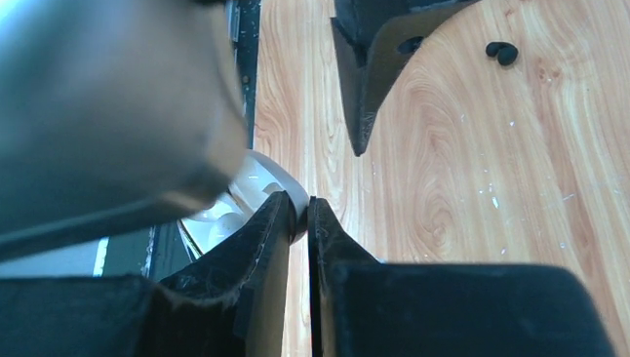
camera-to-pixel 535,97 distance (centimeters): 34.6
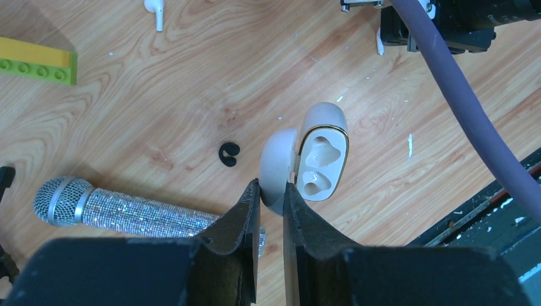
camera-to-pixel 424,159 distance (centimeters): 33.5
